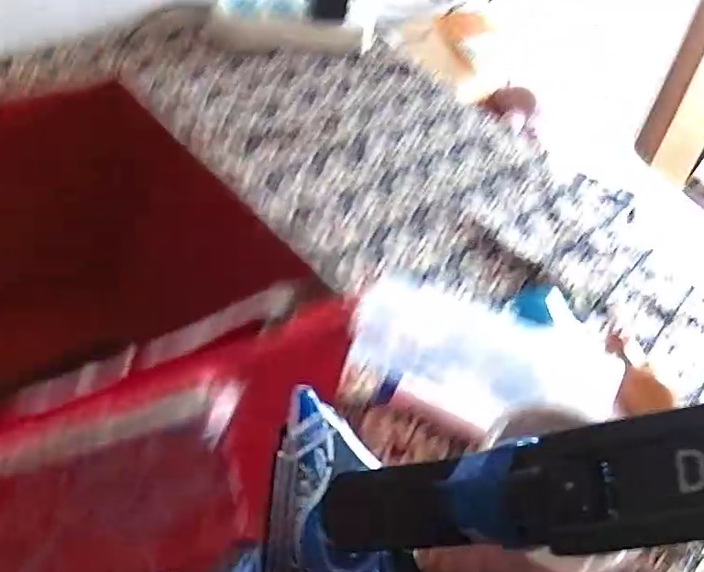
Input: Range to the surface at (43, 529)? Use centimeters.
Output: Estimated at 16.7 cm.
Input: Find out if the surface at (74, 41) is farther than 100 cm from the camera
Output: nope
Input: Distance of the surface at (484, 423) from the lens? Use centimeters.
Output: Depth: 32.6 cm.
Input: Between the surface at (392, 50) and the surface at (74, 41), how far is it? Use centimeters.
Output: Just about 34.0 cm.
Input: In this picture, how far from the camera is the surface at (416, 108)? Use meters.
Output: Estimated at 0.628 m.
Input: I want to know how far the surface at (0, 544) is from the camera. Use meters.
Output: Maybe 0.158 m.
